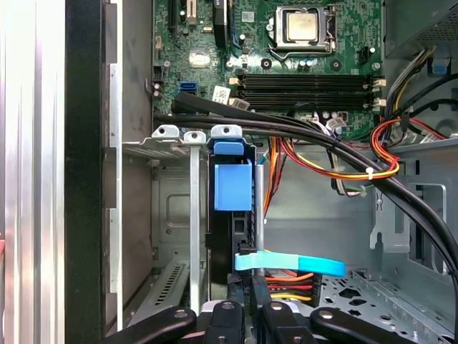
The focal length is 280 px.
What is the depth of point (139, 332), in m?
0.092
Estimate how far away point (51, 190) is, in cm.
31.0
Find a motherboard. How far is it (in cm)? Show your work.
Position in the image: (269, 56)
Edges: (153, 69), (381, 69)
Size in the image = 381 - 153 = 228 px
Real size: about 24.3 cm
Distance = focal length * real size / size in the image = 280 * 24.3 / 228 = 29.8 cm
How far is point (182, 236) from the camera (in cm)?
31.0
